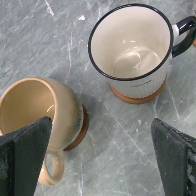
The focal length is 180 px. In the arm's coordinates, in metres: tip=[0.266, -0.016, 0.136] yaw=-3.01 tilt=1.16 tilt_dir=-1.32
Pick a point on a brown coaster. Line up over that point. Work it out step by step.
Brown coaster: at (136, 98)
Spot straight below the gripper: (125, 131)
Gap right in the image ≈ 0.021 m
Gap up in the image ≈ 0.045 m
Image right, in the arm's axes = (cos(yaw), sin(yaw)) = (cos(-3.01), sin(-3.01)) = (-0.991, -0.131)
Image up, in the arm's axes = (-sin(yaw), cos(yaw)) = (0.131, -0.991)
Move = gap right × image right + gap up × image up = 0.021 × (-0.991, -0.131) + 0.045 × (0.131, -0.991) = (-0.015, -0.047) m
Goal = tip + move = (0.266, -0.016) + (-0.015, -0.047) = (0.251, -0.063) m
Length of the move = √((-0.015)² + (-0.047)²) = 0.049 m
Already lined up (within 0.02 m)? 0.049 ≥ 0.02, so no
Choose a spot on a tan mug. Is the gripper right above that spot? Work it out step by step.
Tan mug: at (38, 108)
Spot straight below the gripper: (125, 131)
Gap right in the image ≈ -0.126 m
Gap up in the image ≈ 0.032 m
Image right, in the arm's axes = (cos(yaw), sin(yaw)) = (cos(-3.01), sin(-3.01)) = (-0.991, -0.131)
Image up, in the arm's axes = (-sin(yaw), cos(yaw)) = (0.131, -0.991)
Move = gap right × image right + gap up × image up = -0.126 × (-0.991, -0.131) + 0.032 × (0.131, -0.991) = (0.129, -0.015) m
Goal = tip + move = (0.266, -0.016) + (0.129, -0.015) = (0.395, -0.031) m
Length of the move = √(0.129² + (-0.015)²) = 0.130 m
Lined up (within 0.02 m)? 0.130 ≥ 0.02, so no
